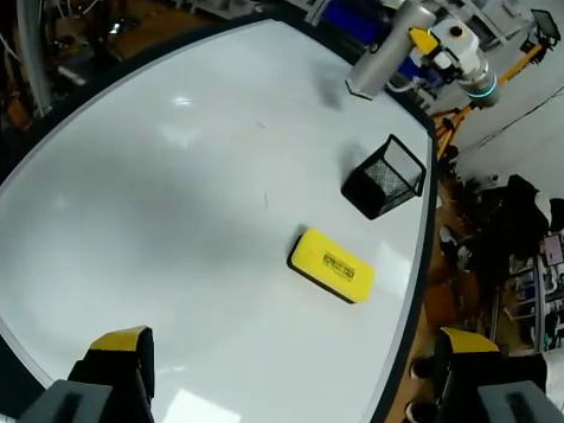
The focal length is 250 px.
what is distance of point (358, 279) to the camera
Answer in cm. Round it. Use a full sentence.
Judging by eye, point (358, 279) is 29cm from the camera.
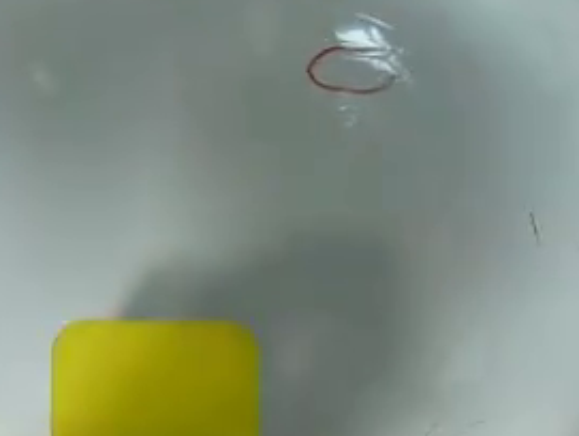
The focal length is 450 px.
what is distance of point (84, 129) to the camera
Answer in cm. Round it. Use a full sentence.
Judging by eye, point (84, 129) is 16cm from the camera.
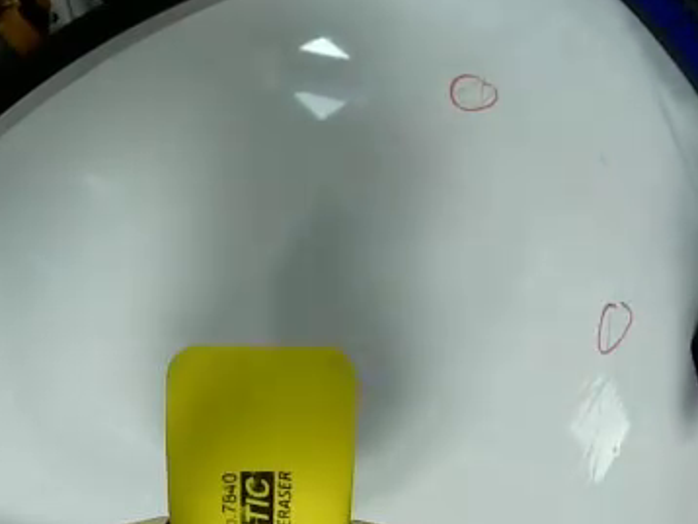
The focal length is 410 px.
what is distance of point (322, 505) to the camera
Answer in cm. Round it. Use a full sentence.
Judging by eye, point (322, 505) is 8cm from the camera.
